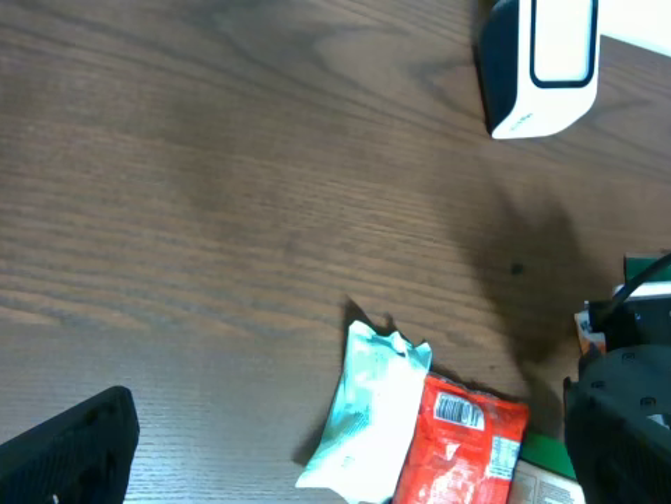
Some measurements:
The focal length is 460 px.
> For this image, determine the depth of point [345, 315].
I'd say 14.7 in.
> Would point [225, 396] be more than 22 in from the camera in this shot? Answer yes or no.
No
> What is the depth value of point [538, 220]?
Point [538, 220] sits about 17.4 in away.
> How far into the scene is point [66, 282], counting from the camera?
The depth is 12.6 in.
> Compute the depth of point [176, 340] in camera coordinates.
13.2 in, roughly.
